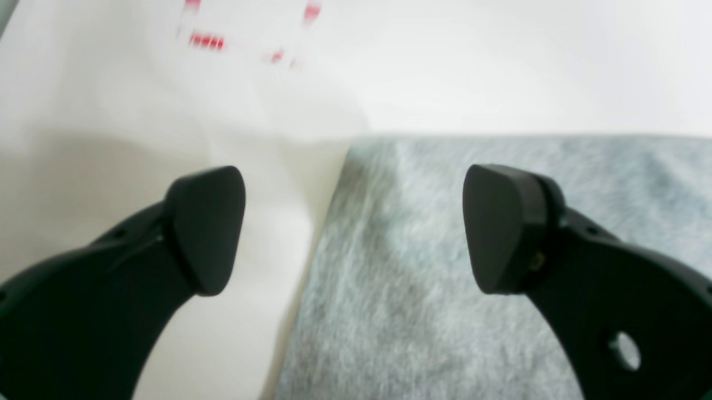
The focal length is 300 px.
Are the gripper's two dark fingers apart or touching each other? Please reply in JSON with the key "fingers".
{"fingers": "apart"}
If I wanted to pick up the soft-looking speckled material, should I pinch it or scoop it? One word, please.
Pinch
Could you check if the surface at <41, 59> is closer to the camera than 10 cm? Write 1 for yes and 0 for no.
0
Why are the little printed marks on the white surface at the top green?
They're red or pinkish, not green.
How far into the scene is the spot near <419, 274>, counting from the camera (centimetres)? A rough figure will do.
The depth of the spot near <419, 274> is 17 cm.
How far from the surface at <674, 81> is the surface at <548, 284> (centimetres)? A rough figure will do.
The surface at <548, 284> and the surface at <674, 81> are 21 cm apart.
